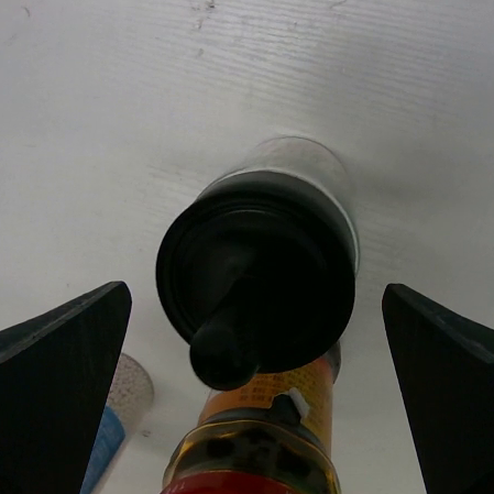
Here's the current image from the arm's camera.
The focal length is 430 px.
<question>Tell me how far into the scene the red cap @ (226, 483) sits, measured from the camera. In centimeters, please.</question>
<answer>12.9 cm</answer>
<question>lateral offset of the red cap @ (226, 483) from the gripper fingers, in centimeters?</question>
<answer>0.8 cm left</answer>
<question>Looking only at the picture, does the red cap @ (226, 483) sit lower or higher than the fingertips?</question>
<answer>lower</answer>
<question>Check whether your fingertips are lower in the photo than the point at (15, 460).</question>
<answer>no</answer>
